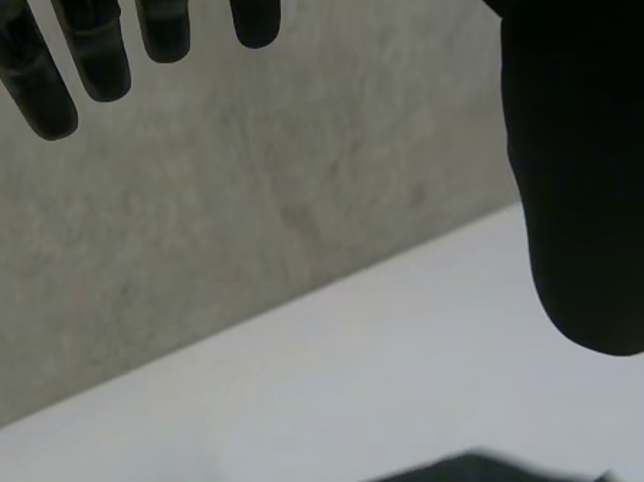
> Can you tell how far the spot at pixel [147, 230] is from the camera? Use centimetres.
66.9
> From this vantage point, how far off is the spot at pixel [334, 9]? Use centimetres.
71.2
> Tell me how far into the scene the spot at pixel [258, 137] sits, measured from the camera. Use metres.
0.704
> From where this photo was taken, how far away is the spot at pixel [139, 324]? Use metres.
0.688
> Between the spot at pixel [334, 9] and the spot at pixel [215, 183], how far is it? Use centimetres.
26.1
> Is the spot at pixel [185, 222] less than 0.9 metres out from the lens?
yep
